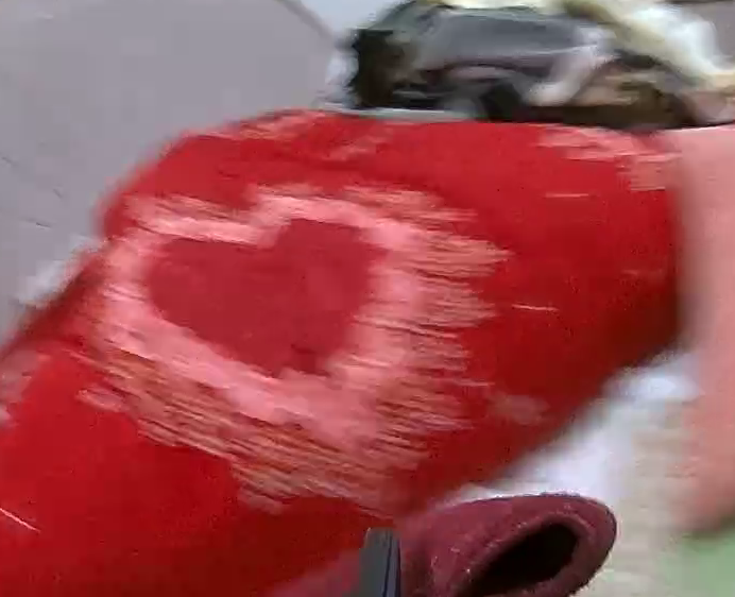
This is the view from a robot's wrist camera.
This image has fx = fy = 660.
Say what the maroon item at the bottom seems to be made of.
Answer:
It seems to be made of soft fabric.
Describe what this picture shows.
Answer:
A blurry close-up shows a bright red item with a design on it, next to a rolled or hollow maroon piece, with a dark, cluttered bundle behind.
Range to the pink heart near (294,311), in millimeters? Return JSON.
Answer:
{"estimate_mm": 506}
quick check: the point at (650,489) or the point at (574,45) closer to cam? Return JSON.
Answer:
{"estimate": "point at (650,489)"}
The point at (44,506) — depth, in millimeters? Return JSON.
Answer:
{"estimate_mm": 395}
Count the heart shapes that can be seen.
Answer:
One heart
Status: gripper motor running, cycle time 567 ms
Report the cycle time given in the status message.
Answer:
567 ms
